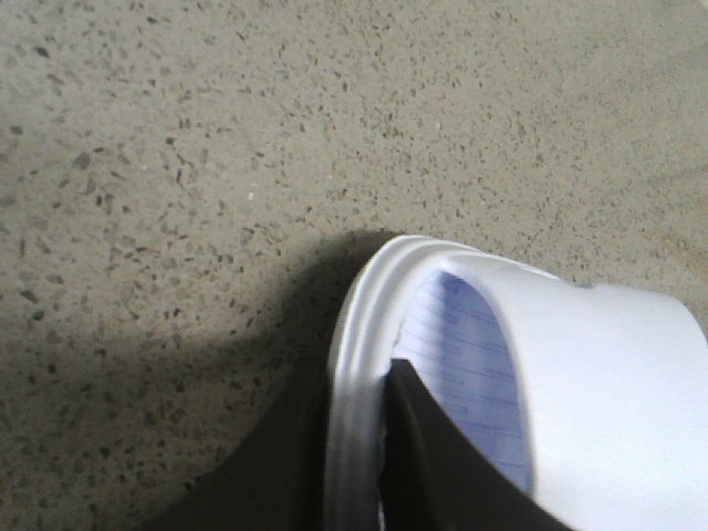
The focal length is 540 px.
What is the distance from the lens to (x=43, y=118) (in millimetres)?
118

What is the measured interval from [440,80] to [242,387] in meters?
0.138

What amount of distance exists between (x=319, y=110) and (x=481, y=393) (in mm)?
95

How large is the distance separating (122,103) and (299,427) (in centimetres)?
8.9

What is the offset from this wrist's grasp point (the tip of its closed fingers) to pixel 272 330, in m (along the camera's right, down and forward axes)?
(-0.021, -0.010, 0.026)

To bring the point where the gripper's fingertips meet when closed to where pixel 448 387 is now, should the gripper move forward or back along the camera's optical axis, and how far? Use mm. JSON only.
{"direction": "forward", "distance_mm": 31}

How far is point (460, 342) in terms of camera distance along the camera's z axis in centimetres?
15.0

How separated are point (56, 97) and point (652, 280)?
0.935 feet

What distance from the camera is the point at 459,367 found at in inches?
5.85

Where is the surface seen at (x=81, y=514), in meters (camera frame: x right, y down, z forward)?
(-0.053, 0.053, 0.107)

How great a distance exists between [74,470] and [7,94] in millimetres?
78

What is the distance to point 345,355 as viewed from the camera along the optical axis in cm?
10.7

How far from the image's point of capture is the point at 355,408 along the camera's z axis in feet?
0.335

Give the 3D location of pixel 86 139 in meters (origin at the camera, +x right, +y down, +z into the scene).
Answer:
(-0.060, -0.023, 0.123)

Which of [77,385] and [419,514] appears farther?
[77,385]

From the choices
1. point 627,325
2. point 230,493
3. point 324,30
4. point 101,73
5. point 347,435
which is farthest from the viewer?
point 324,30

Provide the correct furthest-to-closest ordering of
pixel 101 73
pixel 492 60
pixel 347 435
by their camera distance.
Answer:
pixel 492 60
pixel 101 73
pixel 347 435

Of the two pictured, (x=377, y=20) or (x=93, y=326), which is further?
(x=377, y=20)

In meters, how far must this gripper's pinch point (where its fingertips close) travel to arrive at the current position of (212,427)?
0.036

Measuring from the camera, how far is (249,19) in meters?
0.158

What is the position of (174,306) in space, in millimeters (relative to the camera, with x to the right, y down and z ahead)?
(-42, 15, 127)

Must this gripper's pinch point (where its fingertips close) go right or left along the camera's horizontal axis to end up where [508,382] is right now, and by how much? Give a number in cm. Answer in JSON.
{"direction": "right", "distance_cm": 4.1}

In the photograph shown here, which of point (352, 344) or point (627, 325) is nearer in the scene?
point (352, 344)

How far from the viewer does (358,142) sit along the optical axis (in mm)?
176

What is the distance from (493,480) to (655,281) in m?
0.262

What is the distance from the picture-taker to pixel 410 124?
0.194 metres

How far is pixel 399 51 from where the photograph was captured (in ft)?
0.649
